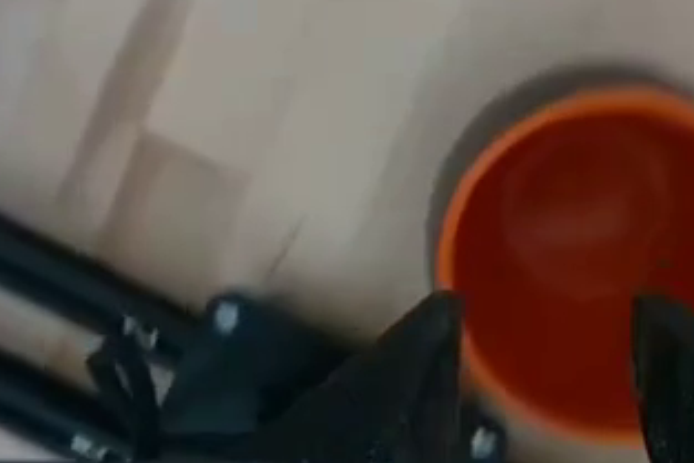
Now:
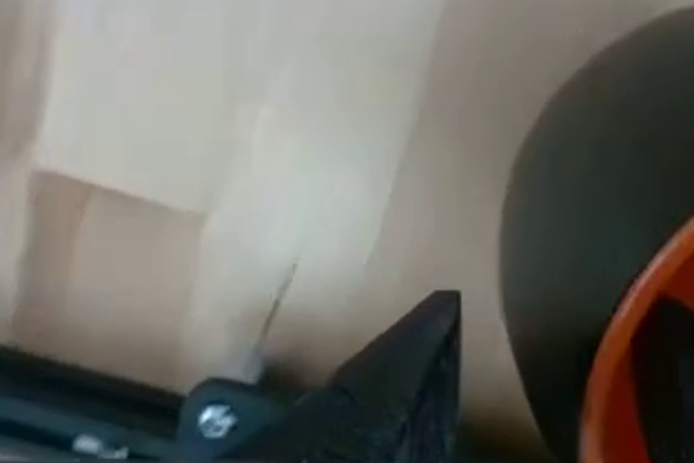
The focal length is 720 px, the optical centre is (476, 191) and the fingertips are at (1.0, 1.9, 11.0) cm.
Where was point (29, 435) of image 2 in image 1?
[94, 310]
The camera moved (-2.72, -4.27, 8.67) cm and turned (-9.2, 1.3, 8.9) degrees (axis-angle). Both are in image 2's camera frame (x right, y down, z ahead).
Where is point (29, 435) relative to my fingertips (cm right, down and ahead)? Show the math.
Match in image 1: (94, 310)
Lens distortion: small
Without the rotation = (94, 310) rotated by (9.2, -1.3, -8.9) degrees = (95, 253)
Parallax in y = 253 - 435 = -182 px
Pixels from centre = 253 - 191 = 62 px
Depth = (focal length × move down - pixels from centre × move ahead) / parallax = (720 × (-4.27) - 62 × 8.67) / (-182) = (-3074.4 - 537.54) / (-182) = -3611.94 / (-182) = 19.8 cm
Right of the camera = (x - centre x) × depth / focal length = (29 - 476) × 19.8 / 720 = -12.3 cm
Down from the camera = (y - centre y) × depth / focal length = (435 - 191) × 19.8 / 720 = 6.7 cm
Offset = (right, down, depth) - fingertips = (-12.3, 6.7, 19.8) - (1.0, 1.9, 11.0) = (-13.3, 4.8, 8.8) cm
Is that point where the fingertips would close? no
